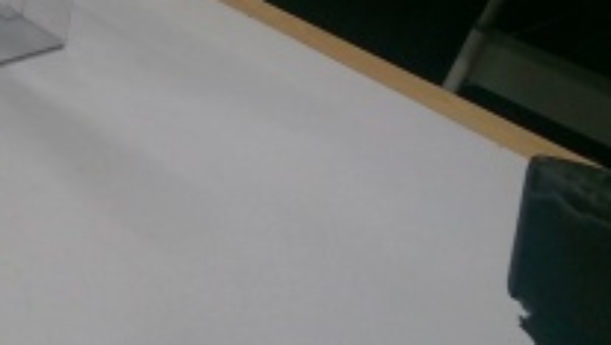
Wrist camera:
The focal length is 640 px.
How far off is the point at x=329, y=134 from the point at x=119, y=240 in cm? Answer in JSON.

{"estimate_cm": 16.3}

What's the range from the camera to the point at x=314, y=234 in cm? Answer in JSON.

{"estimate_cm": 29.7}

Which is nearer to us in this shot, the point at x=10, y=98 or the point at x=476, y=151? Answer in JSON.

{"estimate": "point at x=10, y=98"}

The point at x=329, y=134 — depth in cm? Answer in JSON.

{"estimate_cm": 37.7}

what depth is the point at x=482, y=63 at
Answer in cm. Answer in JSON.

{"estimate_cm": 175.5}

